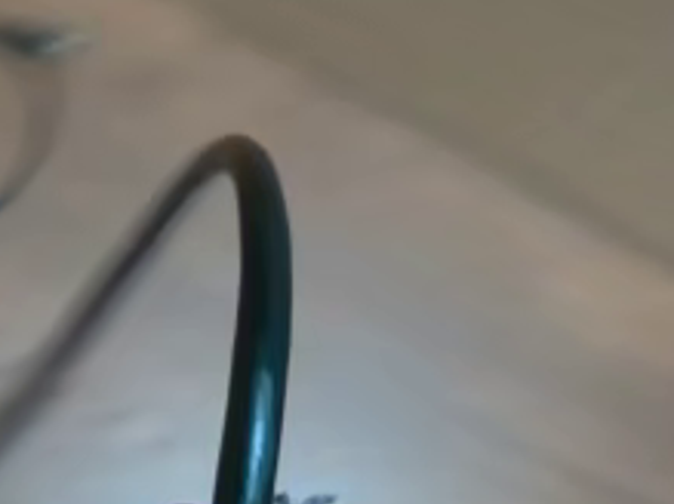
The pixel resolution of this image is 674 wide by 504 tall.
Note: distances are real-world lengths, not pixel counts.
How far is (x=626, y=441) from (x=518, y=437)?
0.238ft

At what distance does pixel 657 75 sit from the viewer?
560 millimetres

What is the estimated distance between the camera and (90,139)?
0.578 metres

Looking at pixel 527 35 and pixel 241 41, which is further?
pixel 241 41

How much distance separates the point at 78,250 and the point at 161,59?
138 millimetres

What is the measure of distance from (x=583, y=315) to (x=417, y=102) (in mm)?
171

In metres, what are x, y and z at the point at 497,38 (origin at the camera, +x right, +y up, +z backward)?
(0.090, 0.122, -0.575)

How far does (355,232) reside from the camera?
615mm

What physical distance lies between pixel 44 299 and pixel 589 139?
13.31 inches

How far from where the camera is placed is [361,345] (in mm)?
591

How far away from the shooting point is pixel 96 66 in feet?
1.955

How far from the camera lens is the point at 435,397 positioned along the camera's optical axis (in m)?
0.595

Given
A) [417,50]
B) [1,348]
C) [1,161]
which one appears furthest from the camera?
[417,50]

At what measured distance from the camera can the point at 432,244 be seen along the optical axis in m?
0.630

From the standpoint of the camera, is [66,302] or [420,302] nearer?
[66,302]

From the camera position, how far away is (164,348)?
0.551 m

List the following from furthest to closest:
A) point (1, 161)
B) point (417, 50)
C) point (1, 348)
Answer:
point (417, 50) > point (1, 161) > point (1, 348)

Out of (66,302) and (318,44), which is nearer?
(66,302)

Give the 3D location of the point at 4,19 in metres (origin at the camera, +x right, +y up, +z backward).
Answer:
(-0.202, 0.141, -0.586)

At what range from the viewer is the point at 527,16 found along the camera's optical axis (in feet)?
1.819

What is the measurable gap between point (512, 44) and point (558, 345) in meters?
0.189

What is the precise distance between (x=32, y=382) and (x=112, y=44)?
21.6 cm

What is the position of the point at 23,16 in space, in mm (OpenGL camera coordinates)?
(-192, 144, -591)
